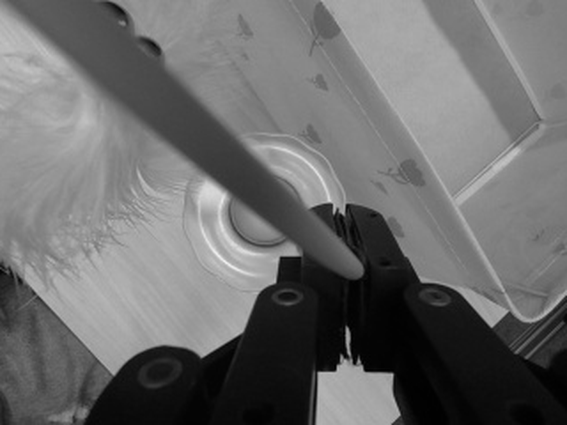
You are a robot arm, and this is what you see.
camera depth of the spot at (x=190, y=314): 382 millimeters
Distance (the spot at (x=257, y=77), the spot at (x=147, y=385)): 323 millimeters
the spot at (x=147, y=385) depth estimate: 56 millimeters
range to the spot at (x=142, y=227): 371 millimeters
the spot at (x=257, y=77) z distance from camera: 344 millimeters
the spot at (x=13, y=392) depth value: 366 millimeters
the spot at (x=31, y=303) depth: 390 millimeters
